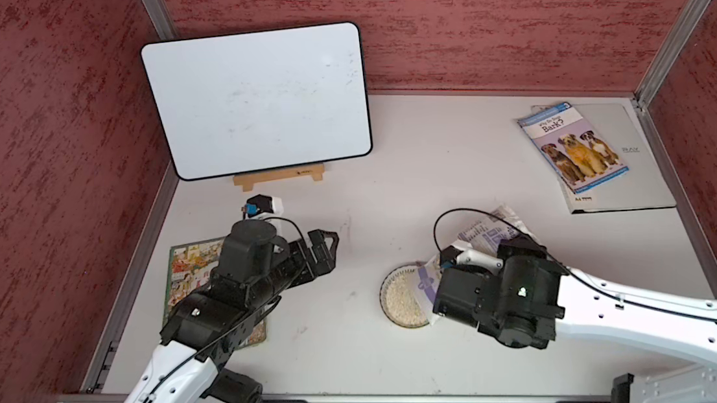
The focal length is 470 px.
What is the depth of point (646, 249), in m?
0.97
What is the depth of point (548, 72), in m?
1.23
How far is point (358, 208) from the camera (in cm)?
101.4
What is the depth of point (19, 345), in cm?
69.0
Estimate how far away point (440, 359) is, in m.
0.82
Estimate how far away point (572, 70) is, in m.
1.22
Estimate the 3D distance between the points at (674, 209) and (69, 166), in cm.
118.3
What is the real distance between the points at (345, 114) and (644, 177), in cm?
69.6
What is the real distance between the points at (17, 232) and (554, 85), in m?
1.16
